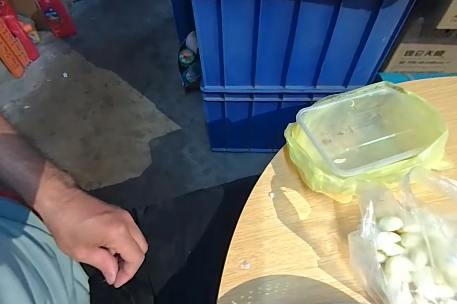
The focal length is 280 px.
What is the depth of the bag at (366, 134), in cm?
40.0
